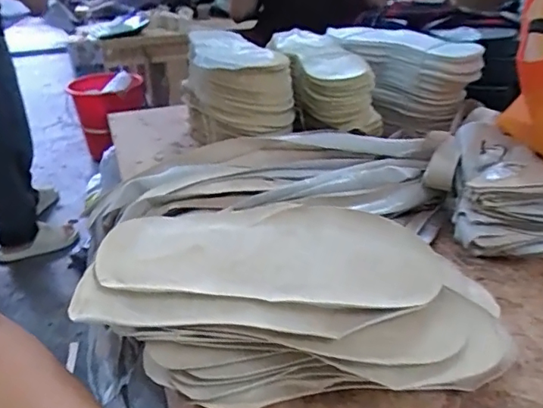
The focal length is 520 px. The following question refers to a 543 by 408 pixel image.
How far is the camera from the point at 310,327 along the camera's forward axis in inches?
13.09

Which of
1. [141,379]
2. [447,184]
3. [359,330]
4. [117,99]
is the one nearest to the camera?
[359,330]

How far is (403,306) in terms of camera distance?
1.128 ft

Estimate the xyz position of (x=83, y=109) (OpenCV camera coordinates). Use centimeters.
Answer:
(-89.0, -44.7, 248.1)

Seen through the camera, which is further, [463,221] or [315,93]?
[315,93]

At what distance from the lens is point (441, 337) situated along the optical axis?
0.330 m

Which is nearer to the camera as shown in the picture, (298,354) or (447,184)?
(298,354)

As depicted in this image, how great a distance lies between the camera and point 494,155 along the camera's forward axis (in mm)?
533

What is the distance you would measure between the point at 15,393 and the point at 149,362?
86mm

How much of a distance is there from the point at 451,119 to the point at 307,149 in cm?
23.9

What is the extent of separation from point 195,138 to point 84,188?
1.611m

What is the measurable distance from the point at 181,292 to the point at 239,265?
47mm

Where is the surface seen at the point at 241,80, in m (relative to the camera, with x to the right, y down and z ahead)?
(-0.036, -0.144, 0.613)

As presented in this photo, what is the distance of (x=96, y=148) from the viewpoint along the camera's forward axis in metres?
2.364

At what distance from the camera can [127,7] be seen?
1.851 m

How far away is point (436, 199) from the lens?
0.577 meters

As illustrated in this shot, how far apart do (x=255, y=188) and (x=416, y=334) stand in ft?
0.900

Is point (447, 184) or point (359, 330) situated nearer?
point (359, 330)

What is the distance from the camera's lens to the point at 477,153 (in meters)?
0.543

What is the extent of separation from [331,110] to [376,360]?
1.302 ft

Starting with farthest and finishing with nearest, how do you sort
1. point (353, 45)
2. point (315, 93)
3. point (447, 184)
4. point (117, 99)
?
point (117, 99) → point (353, 45) → point (315, 93) → point (447, 184)

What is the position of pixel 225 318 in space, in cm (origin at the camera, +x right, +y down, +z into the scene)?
(-3.0, 7.5, 34.3)

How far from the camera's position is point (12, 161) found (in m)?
1.610
